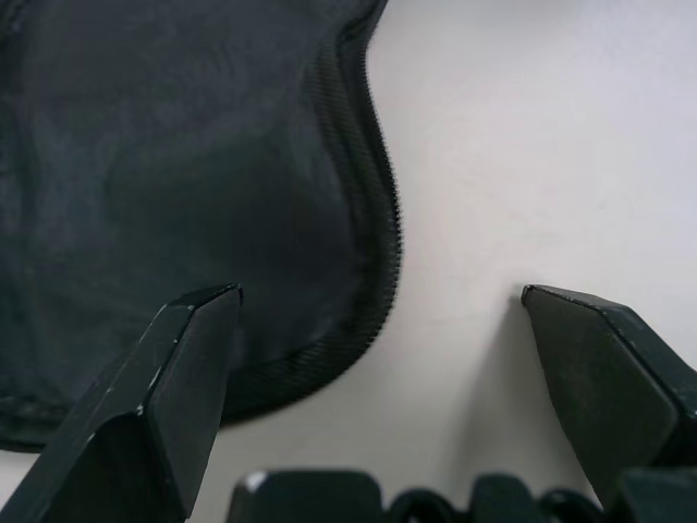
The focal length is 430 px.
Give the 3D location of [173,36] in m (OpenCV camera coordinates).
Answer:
(-0.064, -0.085, 0.158)

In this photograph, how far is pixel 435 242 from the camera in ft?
0.372

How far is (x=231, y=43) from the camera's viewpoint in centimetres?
15.2

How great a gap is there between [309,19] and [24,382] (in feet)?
0.468

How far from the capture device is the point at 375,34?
15.4 centimetres

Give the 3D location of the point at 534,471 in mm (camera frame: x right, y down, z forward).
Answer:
(39, 42, 88)

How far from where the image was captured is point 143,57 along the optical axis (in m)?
0.154

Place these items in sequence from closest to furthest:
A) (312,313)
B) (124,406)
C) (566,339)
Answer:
1. (124,406)
2. (566,339)
3. (312,313)

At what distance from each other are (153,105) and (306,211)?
72 mm

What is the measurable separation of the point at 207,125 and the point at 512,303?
0.104 meters

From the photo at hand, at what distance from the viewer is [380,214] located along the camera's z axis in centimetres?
11.7

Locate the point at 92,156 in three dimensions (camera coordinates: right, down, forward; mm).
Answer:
(-81, -35, 136)

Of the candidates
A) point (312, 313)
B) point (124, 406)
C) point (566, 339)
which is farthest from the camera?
point (312, 313)

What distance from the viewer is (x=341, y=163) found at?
0.123 m

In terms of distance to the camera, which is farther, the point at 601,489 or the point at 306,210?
the point at 306,210

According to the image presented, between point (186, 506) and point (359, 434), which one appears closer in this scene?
point (186, 506)

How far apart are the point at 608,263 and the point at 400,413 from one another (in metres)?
0.064

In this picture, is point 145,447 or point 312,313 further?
point 312,313

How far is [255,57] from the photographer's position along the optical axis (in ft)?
0.480

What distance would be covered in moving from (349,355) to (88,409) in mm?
58

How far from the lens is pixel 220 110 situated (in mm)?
137

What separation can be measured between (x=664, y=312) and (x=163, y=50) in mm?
175

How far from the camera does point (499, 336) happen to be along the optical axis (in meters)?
0.102
